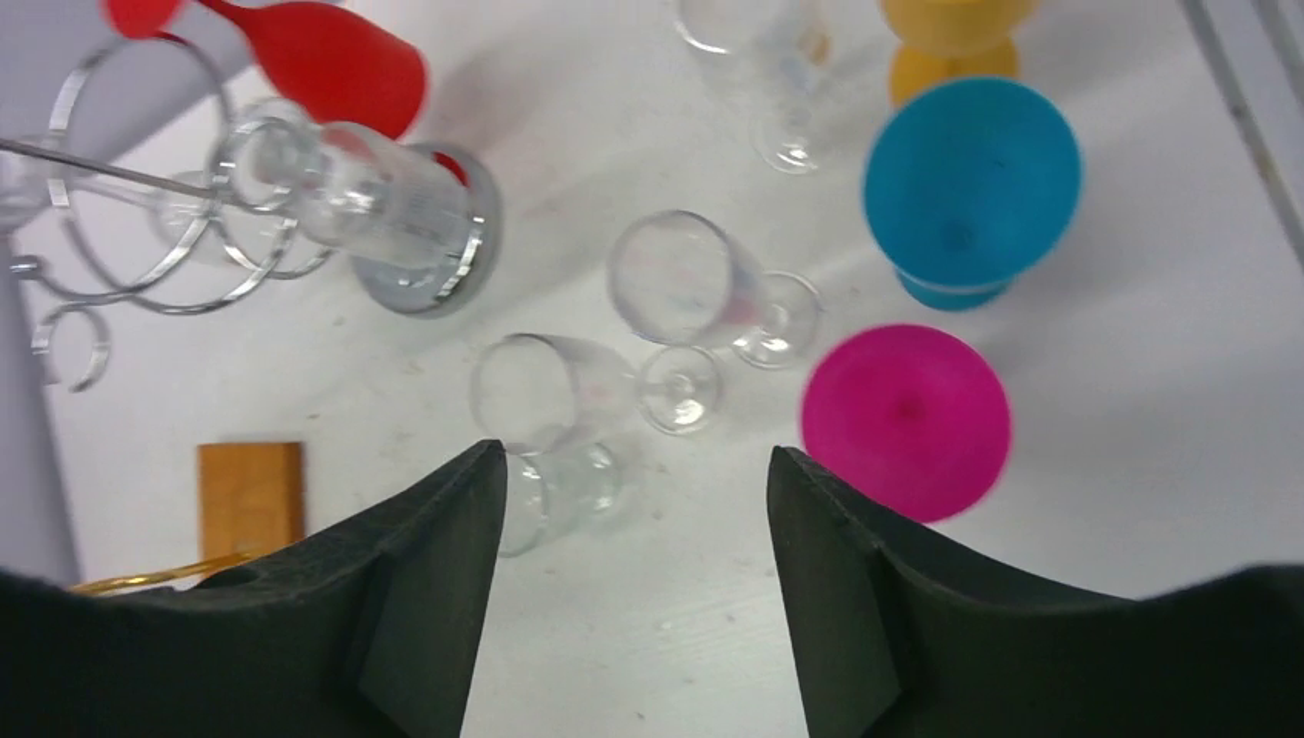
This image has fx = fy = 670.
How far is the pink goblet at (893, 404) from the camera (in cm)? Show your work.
Real span ~ 8.3 cm
Edges: (824, 358), (1001, 476)
Apparent span = sqrt((1001 - 824)**2 + (476 - 358)**2) = 213 px
Depth = focal length * real span / apparent span = 670 * 8.3 / 213 = 26.1 cm
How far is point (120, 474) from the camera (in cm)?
72.3
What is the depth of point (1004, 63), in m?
0.405
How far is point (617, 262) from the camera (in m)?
0.273
